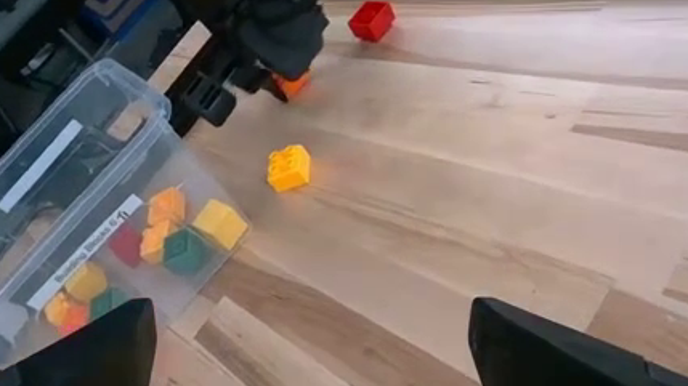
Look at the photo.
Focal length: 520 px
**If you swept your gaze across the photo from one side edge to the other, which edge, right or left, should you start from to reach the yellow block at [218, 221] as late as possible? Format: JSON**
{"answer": "right"}

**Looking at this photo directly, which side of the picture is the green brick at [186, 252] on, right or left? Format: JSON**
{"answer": "left"}

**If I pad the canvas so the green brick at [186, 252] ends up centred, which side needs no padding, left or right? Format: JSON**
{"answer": "right"}

